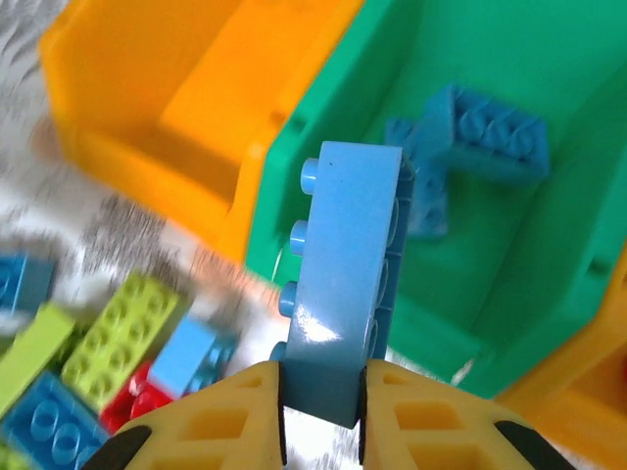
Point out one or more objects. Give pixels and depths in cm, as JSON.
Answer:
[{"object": "blue lego", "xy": [343, 285], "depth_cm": 8.4}, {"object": "green container", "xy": [549, 256], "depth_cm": 14.7}]

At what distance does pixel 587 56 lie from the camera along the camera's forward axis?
0.595ft

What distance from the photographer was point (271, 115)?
147mm

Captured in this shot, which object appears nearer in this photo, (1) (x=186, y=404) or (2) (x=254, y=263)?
(1) (x=186, y=404)

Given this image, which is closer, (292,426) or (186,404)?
(186,404)

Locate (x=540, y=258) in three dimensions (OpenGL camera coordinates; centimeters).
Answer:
(9.1, -0.9, -15.4)

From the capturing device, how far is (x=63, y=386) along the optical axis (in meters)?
0.18

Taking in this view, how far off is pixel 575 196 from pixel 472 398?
118 millimetres

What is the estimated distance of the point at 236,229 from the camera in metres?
0.17

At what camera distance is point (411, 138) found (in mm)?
198

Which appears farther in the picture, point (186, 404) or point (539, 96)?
point (539, 96)

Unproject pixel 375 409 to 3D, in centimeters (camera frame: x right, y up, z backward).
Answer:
(1.0, -3.1, -6.6)

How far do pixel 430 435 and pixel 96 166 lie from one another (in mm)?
205

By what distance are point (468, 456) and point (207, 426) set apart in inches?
1.78

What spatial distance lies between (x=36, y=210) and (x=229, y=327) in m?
0.15

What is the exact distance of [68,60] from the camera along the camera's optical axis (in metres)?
0.17

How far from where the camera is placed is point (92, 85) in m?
0.19

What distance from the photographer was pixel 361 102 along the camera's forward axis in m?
0.18
